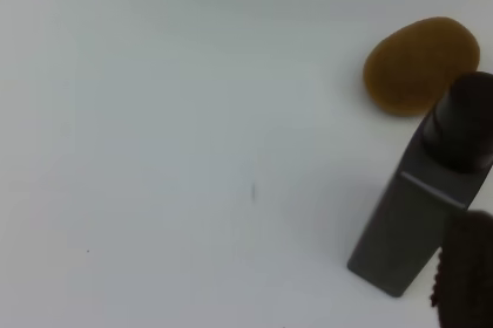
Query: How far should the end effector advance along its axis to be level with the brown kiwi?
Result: Depth-wise, along the approach, the brown kiwi lies in front of the fingers by 34 centimeters.
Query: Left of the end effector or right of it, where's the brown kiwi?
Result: For alignment with the brown kiwi, the direction of travel is right.
